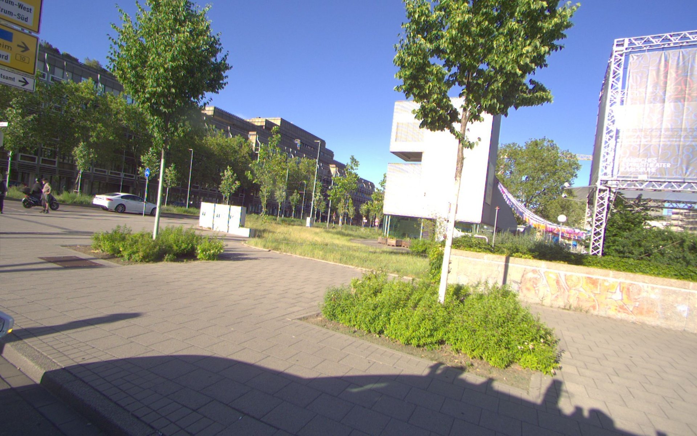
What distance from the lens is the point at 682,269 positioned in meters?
10.9

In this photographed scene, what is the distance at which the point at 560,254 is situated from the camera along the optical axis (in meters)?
12.6

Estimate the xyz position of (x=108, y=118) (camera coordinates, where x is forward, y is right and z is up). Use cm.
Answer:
(5625, -3797, 1642)

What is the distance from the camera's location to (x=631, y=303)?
7.17m

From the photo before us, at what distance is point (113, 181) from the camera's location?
63957 millimetres

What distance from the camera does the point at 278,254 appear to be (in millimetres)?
11319

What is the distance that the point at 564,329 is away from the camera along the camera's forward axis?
594 centimetres

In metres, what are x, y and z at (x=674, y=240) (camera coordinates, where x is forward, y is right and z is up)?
(12.48, 11.31, -0.44)

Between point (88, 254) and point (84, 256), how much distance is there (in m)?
0.45

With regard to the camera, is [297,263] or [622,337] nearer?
[622,337]

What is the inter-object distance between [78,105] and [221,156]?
993 inches

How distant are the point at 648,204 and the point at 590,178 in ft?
11.4

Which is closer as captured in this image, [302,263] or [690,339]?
[690,339]

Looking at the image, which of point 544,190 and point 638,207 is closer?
point 638,207

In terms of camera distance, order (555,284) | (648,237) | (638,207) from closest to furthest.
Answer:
(555,284)
(648,237)
(638,207)

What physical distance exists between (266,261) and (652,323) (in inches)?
335

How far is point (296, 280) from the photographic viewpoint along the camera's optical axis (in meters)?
7.43

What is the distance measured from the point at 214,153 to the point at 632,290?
7114 cm

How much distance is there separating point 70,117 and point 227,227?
46.4m

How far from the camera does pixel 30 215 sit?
648 inches

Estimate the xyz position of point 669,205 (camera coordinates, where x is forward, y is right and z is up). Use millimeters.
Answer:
(15968, 14235, 971)

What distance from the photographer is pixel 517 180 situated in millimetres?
67888

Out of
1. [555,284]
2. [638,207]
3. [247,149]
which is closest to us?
[555,284]
